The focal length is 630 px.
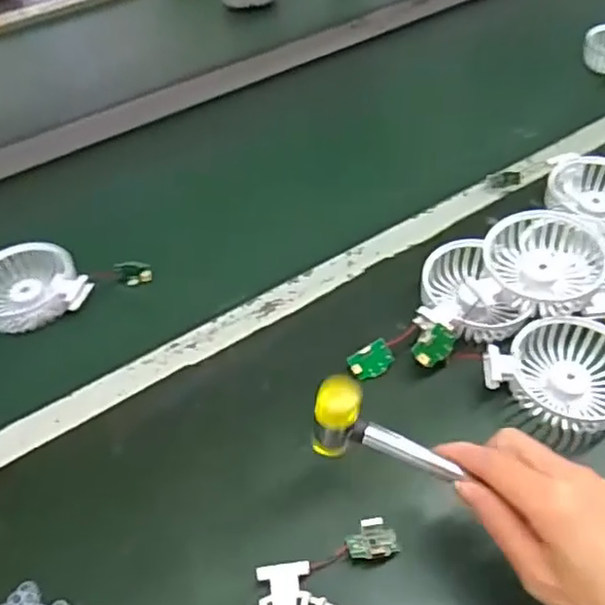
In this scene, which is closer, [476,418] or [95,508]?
[95,508]

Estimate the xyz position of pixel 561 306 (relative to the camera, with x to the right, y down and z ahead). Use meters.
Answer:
(0.192, 0.003, 0.458)

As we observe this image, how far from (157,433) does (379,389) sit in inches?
6.56

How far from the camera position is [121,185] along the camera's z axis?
2.802 ft

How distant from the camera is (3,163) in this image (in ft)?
2.498

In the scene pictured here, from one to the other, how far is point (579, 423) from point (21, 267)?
506mm

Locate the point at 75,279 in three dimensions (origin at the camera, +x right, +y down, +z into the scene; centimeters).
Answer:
(-20.0, -2.0, 56.6)

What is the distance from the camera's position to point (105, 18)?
41.48 inches

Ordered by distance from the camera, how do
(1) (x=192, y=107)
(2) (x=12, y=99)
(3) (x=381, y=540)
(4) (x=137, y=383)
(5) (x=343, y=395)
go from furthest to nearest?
(2) (x=12, y=99)
(1) (x=192, y=107)
(4) (x=137, y=383)
(3) (x=381, y=540)
(5) (x=343, y=395)

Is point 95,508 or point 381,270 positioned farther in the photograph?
point 381,270

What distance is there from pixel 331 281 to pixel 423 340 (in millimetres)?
125

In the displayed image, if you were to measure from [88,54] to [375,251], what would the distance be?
71.2 centimetres

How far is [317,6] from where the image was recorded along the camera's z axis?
1.252m

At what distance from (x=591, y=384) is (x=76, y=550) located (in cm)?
37.5

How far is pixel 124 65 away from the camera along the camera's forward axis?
1084 mm

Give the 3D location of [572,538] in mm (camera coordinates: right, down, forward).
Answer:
(127, 111, 286)

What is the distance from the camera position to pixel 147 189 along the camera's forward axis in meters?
0.876

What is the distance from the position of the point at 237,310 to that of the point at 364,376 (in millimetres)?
134

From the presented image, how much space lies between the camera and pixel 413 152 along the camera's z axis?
0.906m

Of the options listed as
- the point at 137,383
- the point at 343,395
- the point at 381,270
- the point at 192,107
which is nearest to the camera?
the point at 343,395

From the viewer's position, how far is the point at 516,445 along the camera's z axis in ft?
1.107

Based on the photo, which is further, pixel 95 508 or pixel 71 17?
pixel 71 17

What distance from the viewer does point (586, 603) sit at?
27.9cm
